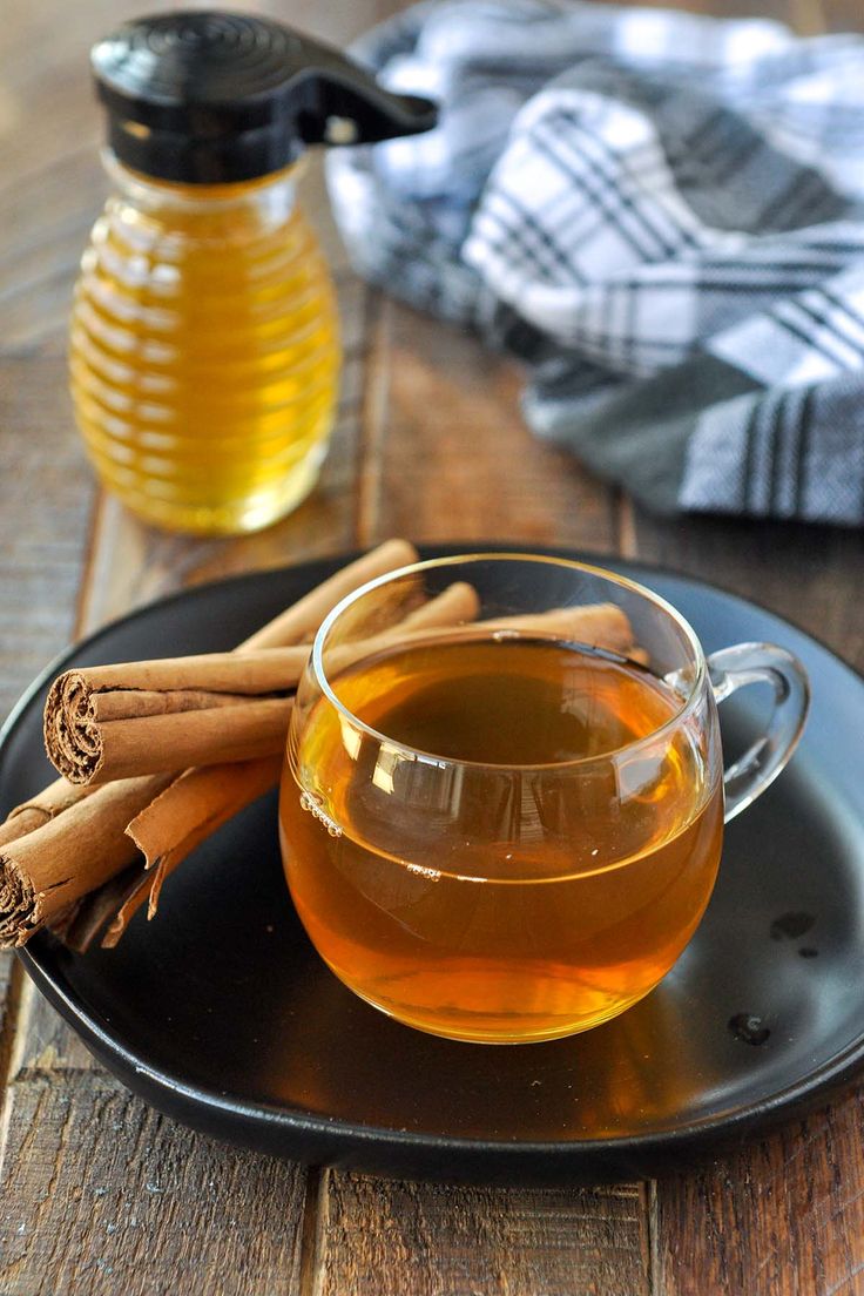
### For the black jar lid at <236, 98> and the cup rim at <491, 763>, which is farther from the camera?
The black jar lid

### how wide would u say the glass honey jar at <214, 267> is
Around 6.7 centimetres

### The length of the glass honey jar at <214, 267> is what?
Around 14.2 centimetres

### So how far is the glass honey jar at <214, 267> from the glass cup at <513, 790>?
Around 25.0 centimetres

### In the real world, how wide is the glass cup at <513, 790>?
Around 9.4 centimetres

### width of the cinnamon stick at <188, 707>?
Around 2.2 centimetres

